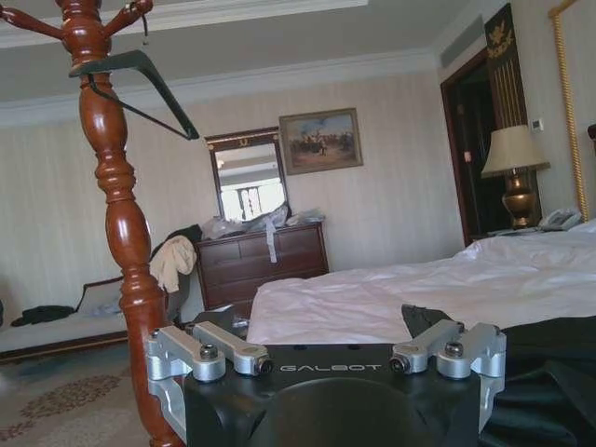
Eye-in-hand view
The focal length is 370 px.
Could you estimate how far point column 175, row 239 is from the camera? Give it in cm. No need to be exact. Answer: Approximately 307 centimeters.
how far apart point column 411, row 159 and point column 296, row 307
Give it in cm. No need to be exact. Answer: The distance is about 307 centimeters.
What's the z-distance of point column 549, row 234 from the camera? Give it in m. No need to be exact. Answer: Its depth is about 1.75 meters.
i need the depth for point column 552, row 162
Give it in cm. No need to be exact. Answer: 258 centimeters.
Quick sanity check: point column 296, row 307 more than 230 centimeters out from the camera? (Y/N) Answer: N
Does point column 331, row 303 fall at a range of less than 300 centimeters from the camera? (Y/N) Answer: Y
